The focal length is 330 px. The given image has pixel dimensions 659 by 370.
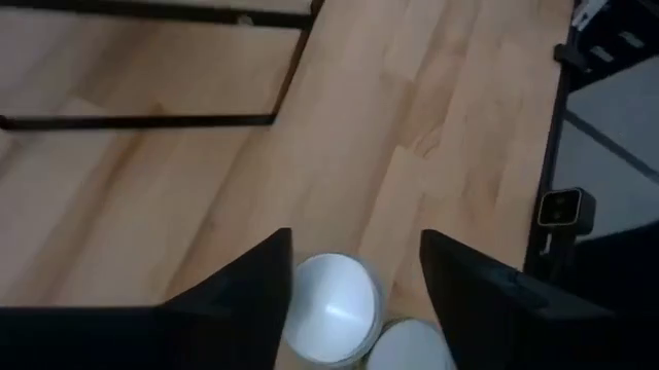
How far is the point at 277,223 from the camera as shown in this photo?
0.30 metres

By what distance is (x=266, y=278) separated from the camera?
0.07m

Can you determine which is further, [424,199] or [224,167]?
[424,199]

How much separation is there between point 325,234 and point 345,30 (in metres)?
0.22

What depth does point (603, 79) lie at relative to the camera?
1.653ft

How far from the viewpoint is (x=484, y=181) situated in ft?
1.27

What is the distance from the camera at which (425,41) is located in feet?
1.31

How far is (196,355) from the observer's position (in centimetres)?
4.3

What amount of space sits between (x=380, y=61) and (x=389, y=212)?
0.558 ft

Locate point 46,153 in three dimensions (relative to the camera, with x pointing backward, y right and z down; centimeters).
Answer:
(-25.2, -21.8, -2.7)

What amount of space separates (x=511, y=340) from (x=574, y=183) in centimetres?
46.9

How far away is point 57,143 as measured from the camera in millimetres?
255

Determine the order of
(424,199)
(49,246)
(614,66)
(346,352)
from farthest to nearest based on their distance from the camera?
1. (614,66)
2. (424,199)
3. (49,246)
4. (346,352)

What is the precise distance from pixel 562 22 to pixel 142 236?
627mm

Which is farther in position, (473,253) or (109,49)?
(109,49)

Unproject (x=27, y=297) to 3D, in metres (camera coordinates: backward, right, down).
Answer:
(-0.231, -0.213, 0.077)

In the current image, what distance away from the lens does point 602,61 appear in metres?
0.51

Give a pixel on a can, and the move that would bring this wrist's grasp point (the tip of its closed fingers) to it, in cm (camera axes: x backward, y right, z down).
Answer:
(328, 307), offset (-9.3, -1.2, 5.4)
